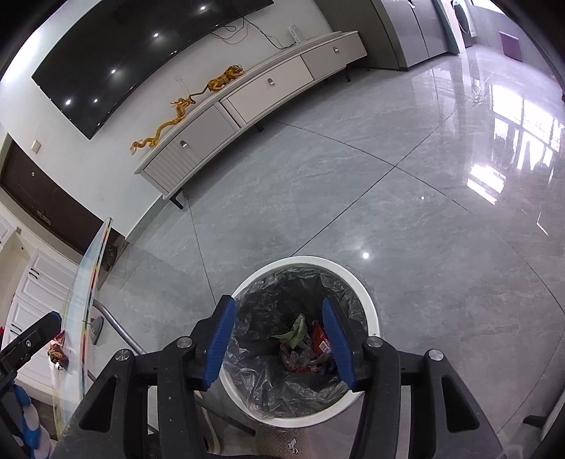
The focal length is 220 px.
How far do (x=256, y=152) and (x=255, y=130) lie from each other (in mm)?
332

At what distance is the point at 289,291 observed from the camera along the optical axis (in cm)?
34.7

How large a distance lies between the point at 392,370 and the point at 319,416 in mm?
202

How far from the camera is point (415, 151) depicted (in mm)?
637

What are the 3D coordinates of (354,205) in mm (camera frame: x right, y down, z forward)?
(242, -130, 658)

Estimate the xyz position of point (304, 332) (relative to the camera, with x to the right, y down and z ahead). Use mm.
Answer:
(50, 166, 397)

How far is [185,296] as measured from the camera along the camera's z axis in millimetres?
848

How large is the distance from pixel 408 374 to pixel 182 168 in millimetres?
1353

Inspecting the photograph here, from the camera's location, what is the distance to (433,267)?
442mm

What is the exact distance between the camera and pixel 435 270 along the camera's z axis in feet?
1.427

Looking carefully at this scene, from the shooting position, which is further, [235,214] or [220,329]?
[235,214]

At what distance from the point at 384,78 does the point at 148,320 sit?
81.85 inches

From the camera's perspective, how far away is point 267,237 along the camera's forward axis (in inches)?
30.58

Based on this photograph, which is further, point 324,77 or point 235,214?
point 324,77

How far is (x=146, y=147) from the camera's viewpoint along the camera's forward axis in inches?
46.41

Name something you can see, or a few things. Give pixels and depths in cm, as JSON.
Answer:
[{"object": "red wrapper", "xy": [319, 340], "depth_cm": 36.0}, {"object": "black liner", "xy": [268, 385], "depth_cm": 26.0}, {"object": "long white cabinet", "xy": [254, 92], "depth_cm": 104.6}, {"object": "green scrap", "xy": [296, 330], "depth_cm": 38.8}, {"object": "golden dragon ornament", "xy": [184, 105], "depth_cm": 104.8}]

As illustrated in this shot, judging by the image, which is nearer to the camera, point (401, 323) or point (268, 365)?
point (268, 365)

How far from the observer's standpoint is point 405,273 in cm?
47.4
